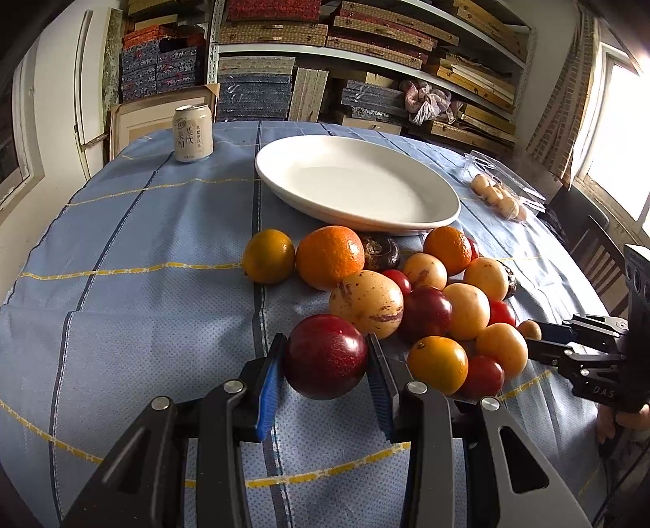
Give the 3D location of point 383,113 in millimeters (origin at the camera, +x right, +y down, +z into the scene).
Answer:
(322, -912, 1160)

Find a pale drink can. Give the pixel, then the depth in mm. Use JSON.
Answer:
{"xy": [192, 133], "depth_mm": 287}

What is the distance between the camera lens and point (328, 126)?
0.580 m

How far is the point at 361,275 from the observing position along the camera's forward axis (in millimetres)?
148

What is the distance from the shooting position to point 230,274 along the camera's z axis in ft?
0.601

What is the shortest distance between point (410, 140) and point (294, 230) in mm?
616

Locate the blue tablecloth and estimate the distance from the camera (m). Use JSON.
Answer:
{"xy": [142, 305], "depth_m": 0.149}

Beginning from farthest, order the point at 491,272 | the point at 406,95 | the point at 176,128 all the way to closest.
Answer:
the point at 406,95 > the point at 176,128 > the point at 491,272

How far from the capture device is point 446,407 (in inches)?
2.53

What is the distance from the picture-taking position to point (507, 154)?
1244 mm

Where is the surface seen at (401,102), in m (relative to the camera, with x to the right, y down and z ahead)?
(0.428, -0.991, 1.120)

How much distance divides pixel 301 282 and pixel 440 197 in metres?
0.234

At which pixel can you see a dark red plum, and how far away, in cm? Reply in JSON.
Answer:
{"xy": [326, 356], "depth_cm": 9.7}

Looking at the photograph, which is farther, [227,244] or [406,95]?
[406,95]

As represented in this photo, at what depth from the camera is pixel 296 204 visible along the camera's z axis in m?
0.219

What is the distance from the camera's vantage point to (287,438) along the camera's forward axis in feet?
0.365

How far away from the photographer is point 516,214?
36.0 cm

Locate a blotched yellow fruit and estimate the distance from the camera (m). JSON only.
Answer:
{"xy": [367, 304], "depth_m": 0.136}

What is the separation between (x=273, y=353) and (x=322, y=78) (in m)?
1.415

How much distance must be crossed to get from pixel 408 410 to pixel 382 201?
26.3 centimetres

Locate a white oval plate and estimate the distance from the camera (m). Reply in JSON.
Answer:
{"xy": [358, 185], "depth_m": 0.311}

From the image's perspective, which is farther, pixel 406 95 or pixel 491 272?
pixel 406 95
